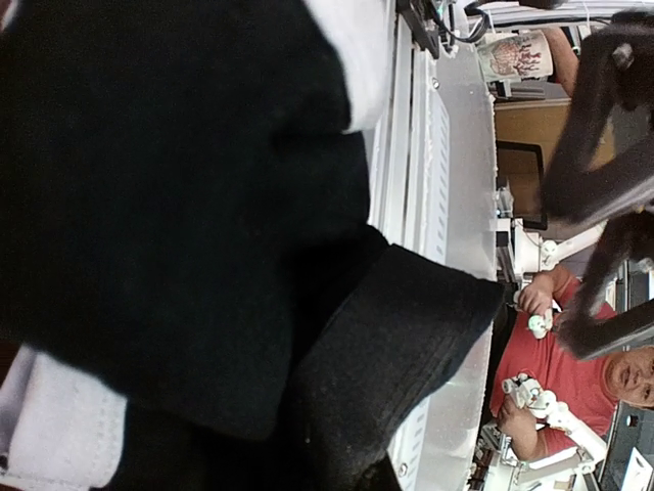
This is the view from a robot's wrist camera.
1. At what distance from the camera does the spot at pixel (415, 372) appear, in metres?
0.076
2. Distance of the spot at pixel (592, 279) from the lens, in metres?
0.096
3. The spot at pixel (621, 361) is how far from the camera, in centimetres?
68.6
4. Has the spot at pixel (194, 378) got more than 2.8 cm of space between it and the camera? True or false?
true
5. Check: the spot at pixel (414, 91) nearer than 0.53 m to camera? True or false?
true
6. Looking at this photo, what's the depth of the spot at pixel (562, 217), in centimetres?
6.0
